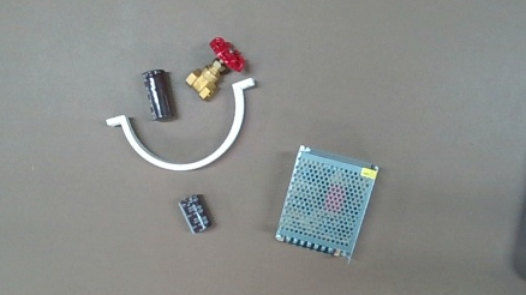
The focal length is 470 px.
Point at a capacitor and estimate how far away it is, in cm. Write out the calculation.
Pixel: (159, 94)
Endpoints: (154, 69), (161, 121)
Span in the image = sqrt((161 - 154)**2 + (121 - 69)**2) = 52 px
Physical span ~ 6.4 cm
Distance from the camera = focal length * physical span / span in the image = 470 * 6.4 / 52 = 57.8 cm
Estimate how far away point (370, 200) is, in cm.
61.8
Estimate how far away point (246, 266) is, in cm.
64.8
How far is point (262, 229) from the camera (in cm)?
63.7
